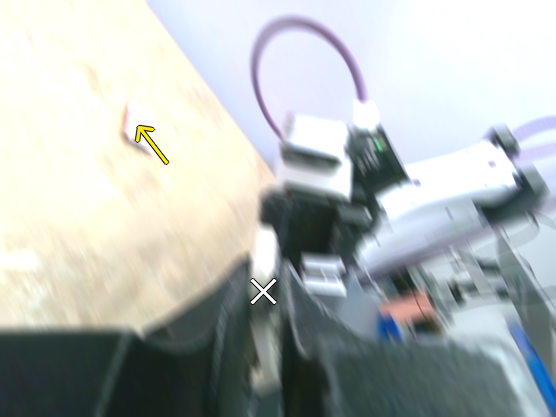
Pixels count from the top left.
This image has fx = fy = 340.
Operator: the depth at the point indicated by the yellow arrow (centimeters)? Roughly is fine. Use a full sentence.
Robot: From the viewpoint of this photo, the point indicated by the yellow arrow is 48 centimetres away.
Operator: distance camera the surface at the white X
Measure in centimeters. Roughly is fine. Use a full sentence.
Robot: Looking through the camera, the surface at the white X is about 12 centimetres away.
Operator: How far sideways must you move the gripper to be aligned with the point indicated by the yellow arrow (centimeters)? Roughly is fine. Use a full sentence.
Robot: The left/right displacement of the point indicated by the yellow arrow relative to the tool tip is 20 centimetres left.
